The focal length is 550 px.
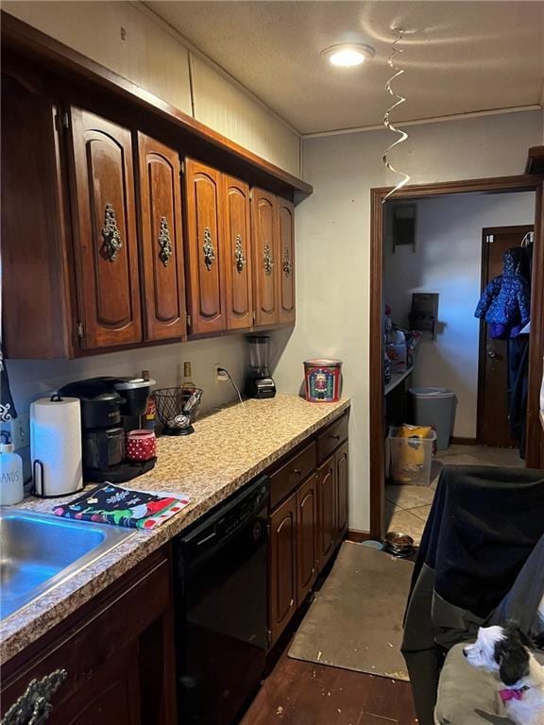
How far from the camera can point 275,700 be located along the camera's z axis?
6.85ft

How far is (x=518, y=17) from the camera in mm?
1864

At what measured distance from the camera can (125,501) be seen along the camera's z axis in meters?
1.57

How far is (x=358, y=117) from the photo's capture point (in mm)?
2885

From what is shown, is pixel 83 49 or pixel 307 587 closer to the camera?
pixel 83 49

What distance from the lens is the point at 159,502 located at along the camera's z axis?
1.57m

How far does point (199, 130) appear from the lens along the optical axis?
6.72 feet

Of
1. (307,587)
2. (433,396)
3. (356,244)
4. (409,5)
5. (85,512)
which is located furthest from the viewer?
(433,396)

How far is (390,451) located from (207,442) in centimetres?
245

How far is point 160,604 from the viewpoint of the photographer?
1.46m

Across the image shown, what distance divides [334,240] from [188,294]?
1332 millimetres

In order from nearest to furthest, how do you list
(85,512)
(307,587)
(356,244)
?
(85,512), (307,587), (356,244)

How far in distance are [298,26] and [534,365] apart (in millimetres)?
1930

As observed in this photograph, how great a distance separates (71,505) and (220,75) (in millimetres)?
1791

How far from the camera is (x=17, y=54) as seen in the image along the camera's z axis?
1.38 m

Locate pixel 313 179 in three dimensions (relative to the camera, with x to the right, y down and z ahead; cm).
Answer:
(24, -107, 320)

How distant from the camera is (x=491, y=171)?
286 cm

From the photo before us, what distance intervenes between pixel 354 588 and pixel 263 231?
1.91 m

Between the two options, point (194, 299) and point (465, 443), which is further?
point (465, 443)

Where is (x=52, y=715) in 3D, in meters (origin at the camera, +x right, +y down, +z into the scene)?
(-0.45, 0.72, 1.11)

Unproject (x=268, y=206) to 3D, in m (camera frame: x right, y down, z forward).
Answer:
(-0.02, -0.82, 2.87)

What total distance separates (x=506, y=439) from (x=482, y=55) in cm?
388
